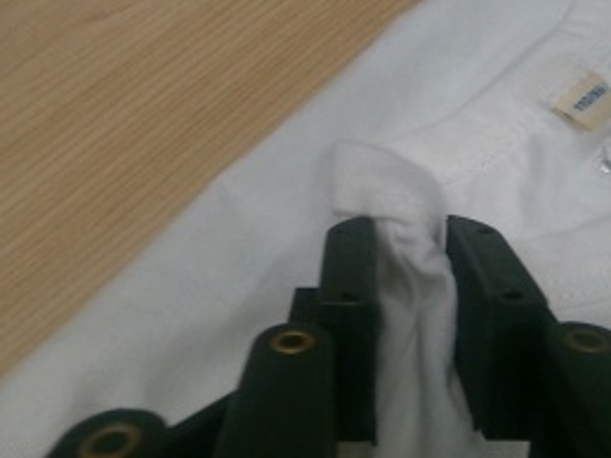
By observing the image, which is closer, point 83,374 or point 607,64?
point 83,374

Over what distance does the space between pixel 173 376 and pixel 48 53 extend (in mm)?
120

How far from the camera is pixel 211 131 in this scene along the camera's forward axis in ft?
0.470

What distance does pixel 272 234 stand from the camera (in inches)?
4.17

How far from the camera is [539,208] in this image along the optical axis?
9.7 cm

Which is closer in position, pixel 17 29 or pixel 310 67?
pixel 310 67

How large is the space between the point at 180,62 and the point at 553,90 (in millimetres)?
104

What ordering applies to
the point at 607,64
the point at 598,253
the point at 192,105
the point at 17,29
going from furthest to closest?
the point at 17,29 > the point at 192,105 > the point at 607,64 > the point at 598,253

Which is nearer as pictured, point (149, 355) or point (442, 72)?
point (149, 355)

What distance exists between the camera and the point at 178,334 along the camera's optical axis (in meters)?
0.096

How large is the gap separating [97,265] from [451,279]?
87 millimetres

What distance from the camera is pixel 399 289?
0.095 m

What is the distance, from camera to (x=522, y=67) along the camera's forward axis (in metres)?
0.120

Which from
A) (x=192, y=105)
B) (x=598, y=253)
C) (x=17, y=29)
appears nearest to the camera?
(x=598, y=253)

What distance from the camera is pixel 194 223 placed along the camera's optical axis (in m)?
0.110

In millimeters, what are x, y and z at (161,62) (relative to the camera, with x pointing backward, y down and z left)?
(-157, -49, 42)

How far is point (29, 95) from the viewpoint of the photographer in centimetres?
15.8

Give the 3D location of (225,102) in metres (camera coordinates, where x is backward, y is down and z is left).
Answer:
(-0.147, -0.035, 0.022)

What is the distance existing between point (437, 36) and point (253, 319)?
3.36 inches

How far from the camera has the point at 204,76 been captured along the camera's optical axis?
0.499 ft

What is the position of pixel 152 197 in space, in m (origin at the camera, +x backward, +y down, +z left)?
(-0.137, -0.008, 0.039)

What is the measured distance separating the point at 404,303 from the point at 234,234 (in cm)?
3.7
